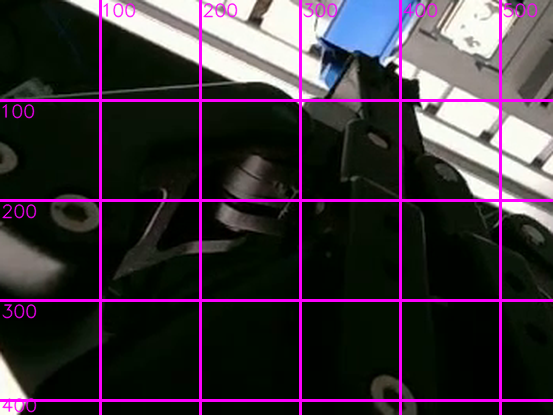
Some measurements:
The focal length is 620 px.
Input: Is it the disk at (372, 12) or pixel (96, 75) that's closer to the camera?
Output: the disk at (372, 12)
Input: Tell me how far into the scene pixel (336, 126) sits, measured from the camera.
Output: 137 mm
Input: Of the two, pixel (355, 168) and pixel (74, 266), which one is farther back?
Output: pixel (355, 168)
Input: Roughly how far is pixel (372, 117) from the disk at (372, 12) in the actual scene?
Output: 65 mm
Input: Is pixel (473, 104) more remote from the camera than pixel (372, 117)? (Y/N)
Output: Y
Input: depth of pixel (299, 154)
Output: 119 mm
